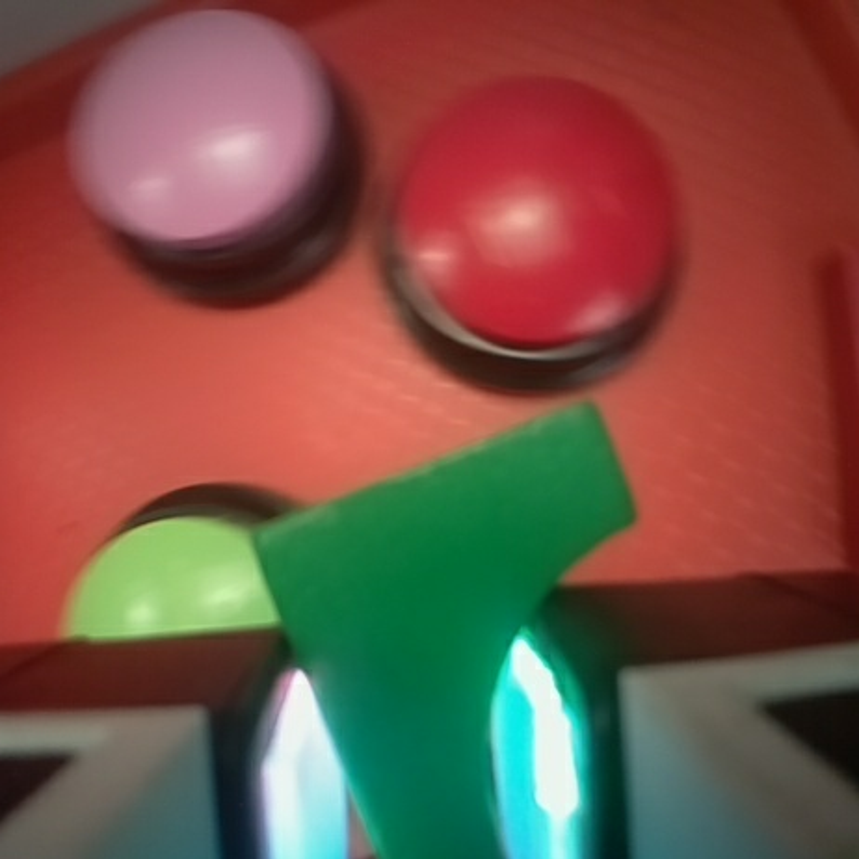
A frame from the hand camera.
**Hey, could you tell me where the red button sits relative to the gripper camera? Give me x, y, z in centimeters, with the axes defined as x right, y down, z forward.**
(2.9, -5.6, 14.8)

